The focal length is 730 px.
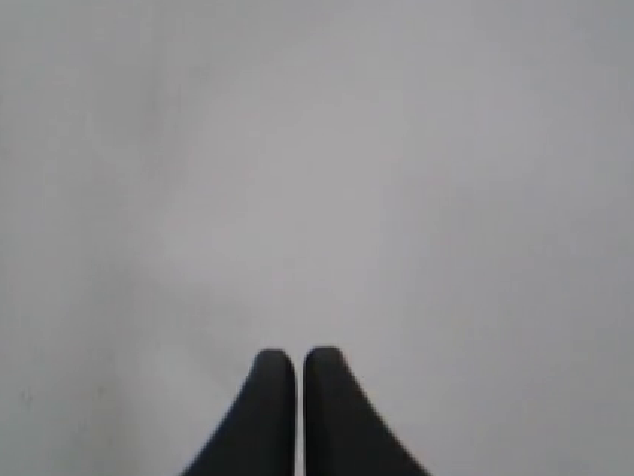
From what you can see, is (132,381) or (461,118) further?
(132,381)

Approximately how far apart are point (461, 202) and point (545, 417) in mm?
238

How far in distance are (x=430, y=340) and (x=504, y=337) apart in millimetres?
74

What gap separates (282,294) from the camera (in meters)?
0.77

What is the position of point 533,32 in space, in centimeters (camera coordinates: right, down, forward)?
(20.3, -19.4, 68.9)

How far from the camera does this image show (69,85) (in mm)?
770

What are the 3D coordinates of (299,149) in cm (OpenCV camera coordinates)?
(-1.8, -8.9, 74.1)

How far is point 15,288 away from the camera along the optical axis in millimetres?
838

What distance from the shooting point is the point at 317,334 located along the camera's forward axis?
0.77 meters

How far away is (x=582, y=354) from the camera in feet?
2.44

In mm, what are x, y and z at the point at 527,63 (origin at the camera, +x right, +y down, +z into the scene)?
(199, -166, 695)

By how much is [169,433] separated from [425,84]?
0.47m

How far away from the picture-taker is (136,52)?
74.8 cm

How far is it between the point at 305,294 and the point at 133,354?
0.697ft

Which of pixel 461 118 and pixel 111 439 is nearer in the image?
pixel 461 118

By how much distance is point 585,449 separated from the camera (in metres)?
0.77

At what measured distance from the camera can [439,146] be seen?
721 millimetres

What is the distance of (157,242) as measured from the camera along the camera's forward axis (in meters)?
0.79

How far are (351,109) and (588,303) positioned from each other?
30.0 centimetres

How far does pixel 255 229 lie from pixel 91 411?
0.977ft
